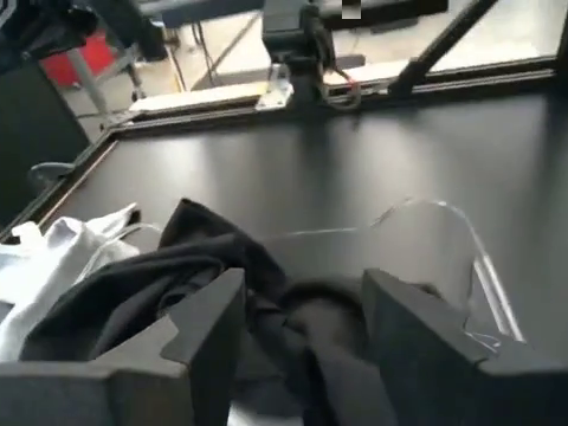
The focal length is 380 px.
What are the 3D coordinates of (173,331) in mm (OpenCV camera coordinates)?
(-20, 21, 67)

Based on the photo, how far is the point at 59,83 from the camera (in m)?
2.945

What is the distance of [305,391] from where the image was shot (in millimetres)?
208

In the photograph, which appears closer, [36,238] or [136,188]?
[36,238]

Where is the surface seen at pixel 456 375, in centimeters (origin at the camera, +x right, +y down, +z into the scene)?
(2.8, 2.7, 6.3)

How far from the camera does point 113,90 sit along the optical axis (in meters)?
3.393

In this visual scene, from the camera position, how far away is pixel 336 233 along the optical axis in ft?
0.918

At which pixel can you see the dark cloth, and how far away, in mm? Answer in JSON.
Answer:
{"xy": [264, 275], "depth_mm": 259}

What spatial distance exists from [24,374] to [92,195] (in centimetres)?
58.4

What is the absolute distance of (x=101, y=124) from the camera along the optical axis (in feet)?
9.624

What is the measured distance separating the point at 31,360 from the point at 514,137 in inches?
20.18

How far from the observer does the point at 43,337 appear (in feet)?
0.686

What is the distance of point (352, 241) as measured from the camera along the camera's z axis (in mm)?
275

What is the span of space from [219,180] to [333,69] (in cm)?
26.8

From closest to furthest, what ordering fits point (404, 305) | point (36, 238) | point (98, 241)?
point (404, 305)
point (98, 241)
point (36, 238)

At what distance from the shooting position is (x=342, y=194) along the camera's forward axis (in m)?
0.438

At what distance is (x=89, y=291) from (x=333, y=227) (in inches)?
9.60

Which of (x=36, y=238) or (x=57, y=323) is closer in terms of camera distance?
(x=57, y=323)
